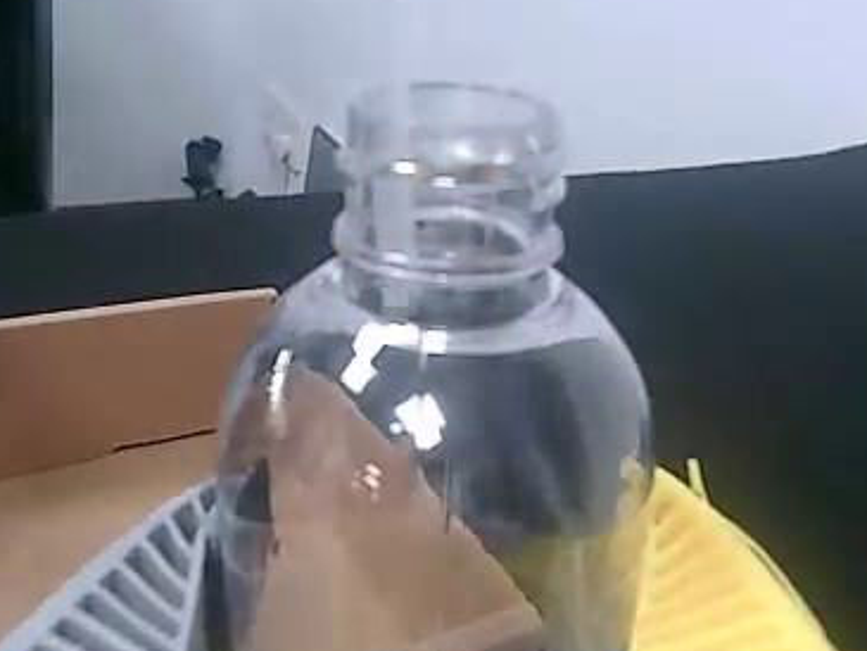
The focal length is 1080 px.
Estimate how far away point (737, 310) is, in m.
0.54
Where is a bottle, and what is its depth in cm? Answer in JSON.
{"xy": [433, 481], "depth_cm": 9.5}
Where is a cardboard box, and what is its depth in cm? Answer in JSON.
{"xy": [79, 414], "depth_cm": 36.9}
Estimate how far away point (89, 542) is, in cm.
33.6
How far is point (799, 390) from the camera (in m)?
0.48
